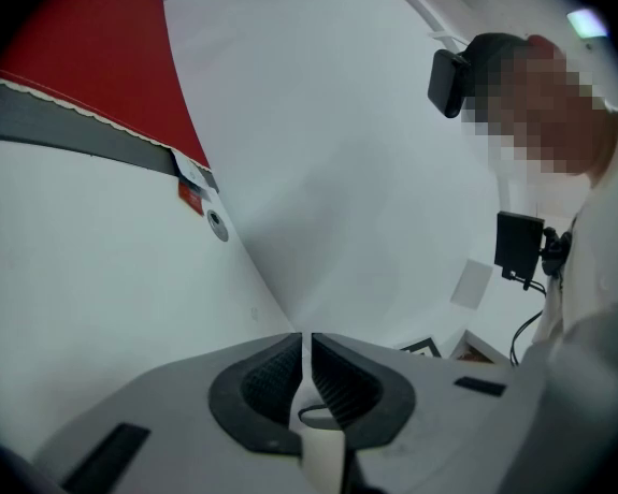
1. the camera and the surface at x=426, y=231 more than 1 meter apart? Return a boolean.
False
